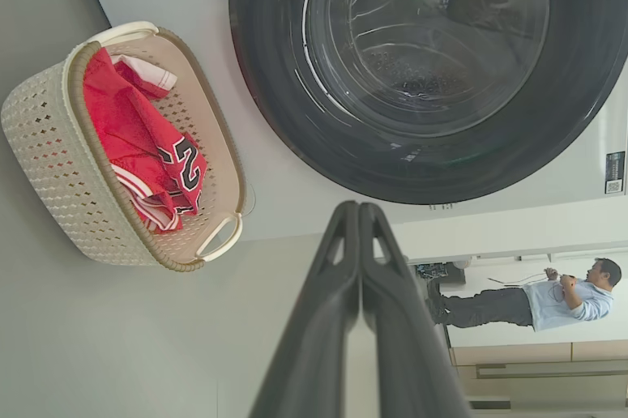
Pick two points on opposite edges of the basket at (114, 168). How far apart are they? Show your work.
Actual size: about 24.9 cm
Edges: (45, 205), (219, 113)
Size in pixels = sqrt((219 - 45)^2 + (205 - 113)^2) = 197 px
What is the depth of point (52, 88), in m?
0.39
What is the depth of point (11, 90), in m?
0.44
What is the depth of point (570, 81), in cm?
51.1
